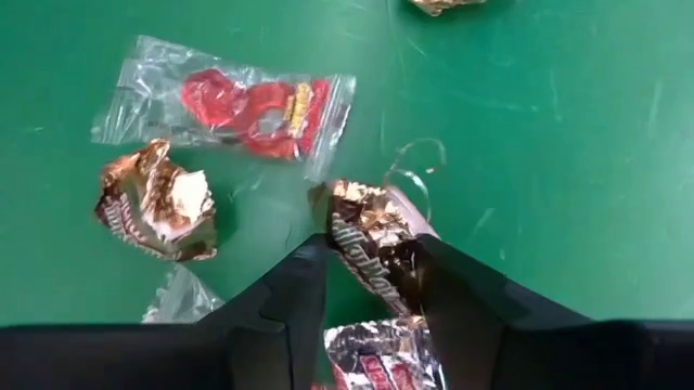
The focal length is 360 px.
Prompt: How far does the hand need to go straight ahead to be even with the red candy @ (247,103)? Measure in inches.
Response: The along-axis distance from the fingertips to the red candy @ (247,103) works out to 1.0 in.

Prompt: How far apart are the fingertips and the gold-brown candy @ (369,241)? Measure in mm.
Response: The gold-brown candy @ (369,241) sits 10 mm from the gripper's fingertips.

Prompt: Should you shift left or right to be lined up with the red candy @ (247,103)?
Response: Horizontally, the red candy @ (247,103) is offset from the gripper to the left.

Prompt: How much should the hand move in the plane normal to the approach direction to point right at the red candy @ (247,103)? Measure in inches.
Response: To line the gripper up with the red candy @ (247,103) in its own frame, it should move 1.7 in to the left and 1.7 in up.

